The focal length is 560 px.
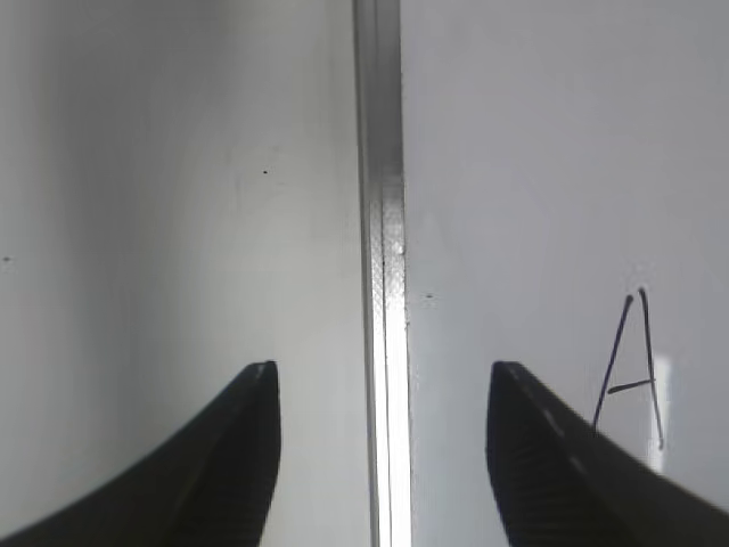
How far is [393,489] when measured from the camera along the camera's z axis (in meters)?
0.26

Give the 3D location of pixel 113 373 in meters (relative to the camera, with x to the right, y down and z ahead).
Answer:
(-0.108, 0.051, 0.244)

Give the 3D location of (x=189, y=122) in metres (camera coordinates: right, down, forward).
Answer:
(-0.074, -0.056, 0.238)

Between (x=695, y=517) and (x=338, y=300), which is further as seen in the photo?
(x=338, y=300)

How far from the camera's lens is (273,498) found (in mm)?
260

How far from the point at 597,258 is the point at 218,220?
0.580 ft

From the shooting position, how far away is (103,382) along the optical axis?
243 mm

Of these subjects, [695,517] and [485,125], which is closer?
[695,517]

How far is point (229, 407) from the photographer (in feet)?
0.32

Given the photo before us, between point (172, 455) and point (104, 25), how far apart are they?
0.21 m

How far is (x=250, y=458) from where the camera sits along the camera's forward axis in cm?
9.7

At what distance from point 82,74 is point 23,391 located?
0.442 feet

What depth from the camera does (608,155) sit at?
26.4 cm

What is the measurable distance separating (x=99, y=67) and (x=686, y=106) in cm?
26.3

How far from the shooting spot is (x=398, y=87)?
246 mm

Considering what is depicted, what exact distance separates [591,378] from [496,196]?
4.00 inches

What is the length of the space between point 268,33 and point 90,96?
0.254 feet

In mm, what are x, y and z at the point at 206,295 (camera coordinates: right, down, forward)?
(-69, 18, 246)

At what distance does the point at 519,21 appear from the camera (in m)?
0.25

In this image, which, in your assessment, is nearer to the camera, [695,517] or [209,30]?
[695,517]

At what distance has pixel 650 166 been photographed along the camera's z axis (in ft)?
0.88
